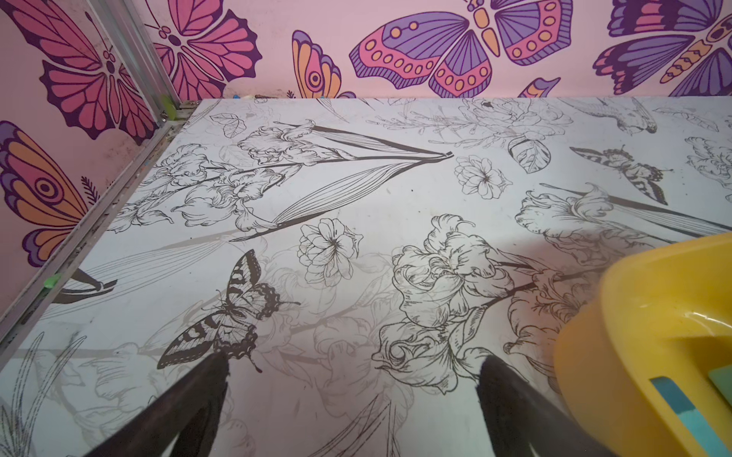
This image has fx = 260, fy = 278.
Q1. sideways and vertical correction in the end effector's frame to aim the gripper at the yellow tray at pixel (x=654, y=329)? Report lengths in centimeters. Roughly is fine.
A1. right by 20; down by 5

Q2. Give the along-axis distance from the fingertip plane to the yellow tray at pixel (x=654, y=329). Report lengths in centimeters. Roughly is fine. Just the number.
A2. 6

